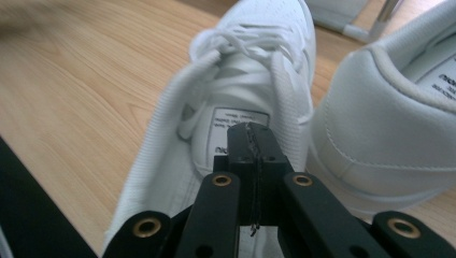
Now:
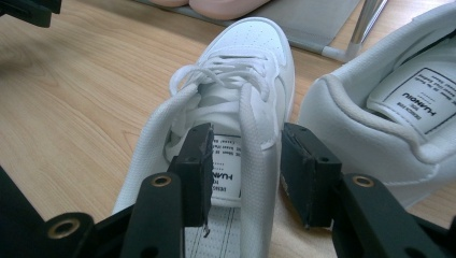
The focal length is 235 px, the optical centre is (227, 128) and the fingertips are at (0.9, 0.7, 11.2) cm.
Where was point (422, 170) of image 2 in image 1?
out of view
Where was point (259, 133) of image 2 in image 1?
[297, 105]
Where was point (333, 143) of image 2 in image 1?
[374, 121]
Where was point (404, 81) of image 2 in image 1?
[441, 62]
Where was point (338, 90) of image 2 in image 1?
[386, 62]
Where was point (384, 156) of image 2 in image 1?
[435, 137]
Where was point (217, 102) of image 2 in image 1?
[238, 74]
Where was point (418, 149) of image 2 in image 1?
out of view
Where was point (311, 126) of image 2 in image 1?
[346, 102]
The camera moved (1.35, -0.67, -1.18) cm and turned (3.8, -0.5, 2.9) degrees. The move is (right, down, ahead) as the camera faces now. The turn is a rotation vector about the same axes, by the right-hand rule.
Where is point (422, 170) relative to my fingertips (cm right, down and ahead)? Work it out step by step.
Match in image 1: out of view, so can't triangulate
Depth by eye ≈ 10.4 cm
Right of the camera = (x - centre x) · depth / focal length = (422 - 227) · 10.4 / 235 = 8.6 cm
Down from the camera = (y - centre y) · depth / focal length = (170 - 128) · 10.4 / 235 = 1.9 cm
From the fingertips = (right, down, depth) - fingertips = (8.6, 1.9, 10.4) - (0.9, 0.7, 11.2) = (7.7, 1.2, -0.8) cm
If I closed now, would that point be between the fingertips? no
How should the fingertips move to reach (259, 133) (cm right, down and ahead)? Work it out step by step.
Match in image 1: (297, 105)
Lens distortion: small
With the camera's turn undone = (297, 105) rotated by (-3.8, 0.5, -2.9) degrees = (298, 117)
Disparity in x = 298 - 259 = 39 px
Pixels from centre = 298 - 227 = 71 px
Depth = (focal length · move right - pixels from centre · move ahead) / disparity = (235 · 1.35 - 71 · (-1.18)) / 39 = (317.25 - (-83.78)) / 39 = 401.03 / 39 = 10.3 cm
Right of the camera = (x - centre x) · depth / focal length = (259 - 227) · 10.3 / 235 = 1.4 cm
Down from the camera = (y - centre y) · depth / focal length = (133 - 128) · 10.3 / 235 = 0.2 cm
From the fingertips = (right, down, depth) - fingertips = (1.4, 0.2, 10.3) - (0.9, 0.7, 11.2) = (0.5, -0.5, -0.9) cm
If I closed now, would that point be between the fingertips? yes
